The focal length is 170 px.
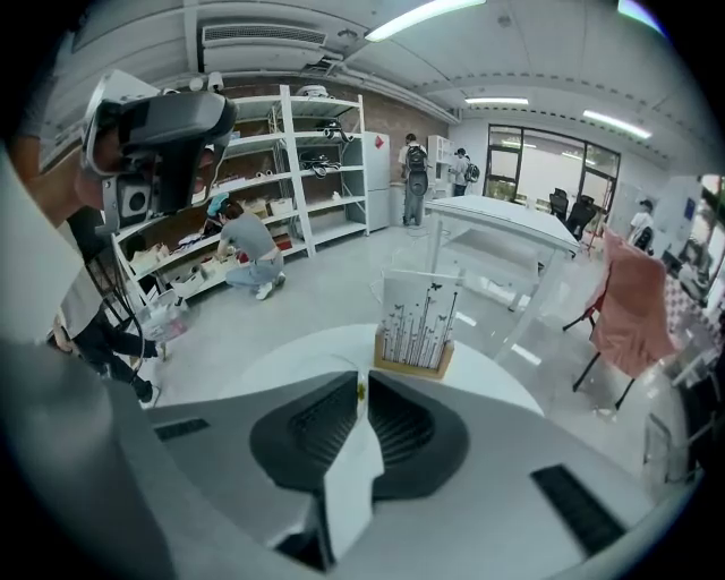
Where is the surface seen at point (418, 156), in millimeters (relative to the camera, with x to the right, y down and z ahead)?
(828, -1988, 2129)

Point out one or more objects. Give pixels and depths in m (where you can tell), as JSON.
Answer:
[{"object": "printed card", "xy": [417, 322], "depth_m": 0.203}, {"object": "spoon", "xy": [359, 392]}]

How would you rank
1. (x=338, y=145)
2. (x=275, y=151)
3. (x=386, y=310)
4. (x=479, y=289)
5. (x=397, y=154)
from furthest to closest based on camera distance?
(x=397, y=154) → (x=338, y=145) → (x=275, y=151) → (x=479, y=289) → (x=386, y=310)

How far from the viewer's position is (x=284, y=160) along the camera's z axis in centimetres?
173.3

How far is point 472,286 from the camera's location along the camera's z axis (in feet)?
4.457

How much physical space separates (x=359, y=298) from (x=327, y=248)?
111.2 cm

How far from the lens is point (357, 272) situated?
66.15 inches

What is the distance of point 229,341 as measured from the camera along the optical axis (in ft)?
3.474

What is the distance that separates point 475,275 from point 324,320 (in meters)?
1.436

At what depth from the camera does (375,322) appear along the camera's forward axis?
1.157 metres

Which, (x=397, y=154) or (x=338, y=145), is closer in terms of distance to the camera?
(x=338, y=145)

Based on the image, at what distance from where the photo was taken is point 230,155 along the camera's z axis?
52.17 inches

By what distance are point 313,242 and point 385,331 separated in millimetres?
1947

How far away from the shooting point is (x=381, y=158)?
6.638 ft

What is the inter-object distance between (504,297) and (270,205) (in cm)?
238.0

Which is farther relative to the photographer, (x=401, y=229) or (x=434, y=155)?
(x=434, y=155)

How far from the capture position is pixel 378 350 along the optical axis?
235 mm

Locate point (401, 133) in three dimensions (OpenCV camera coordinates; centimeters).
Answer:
(74.8, -307.3, 262.8)
